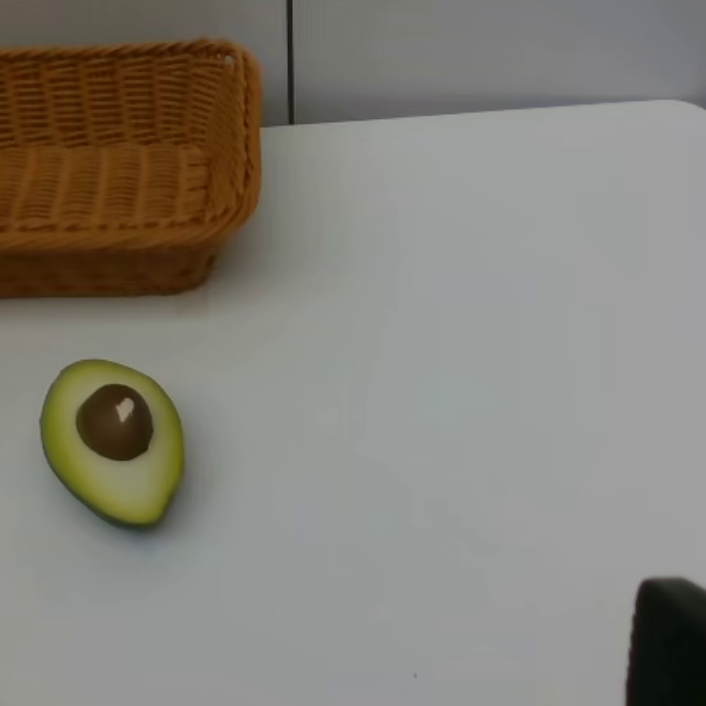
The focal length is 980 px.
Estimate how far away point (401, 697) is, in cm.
39.3
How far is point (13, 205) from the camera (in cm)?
63.7
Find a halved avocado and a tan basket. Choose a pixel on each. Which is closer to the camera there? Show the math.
Halved avocado: at (113, 435), depth ≈ 44.1 cm
Tan basket: at (102, 165), depth ≈ 66.1 cm
Comparison: 44.1 < 66.1
Closer: halved avocado
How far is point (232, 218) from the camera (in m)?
0.516
